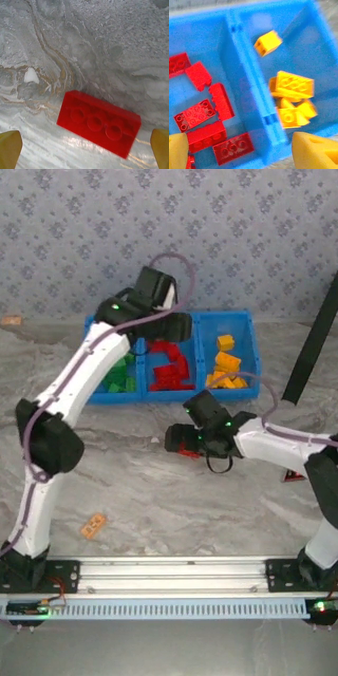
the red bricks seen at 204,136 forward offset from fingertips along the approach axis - 13 cm
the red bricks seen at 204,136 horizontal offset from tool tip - left 5 cm
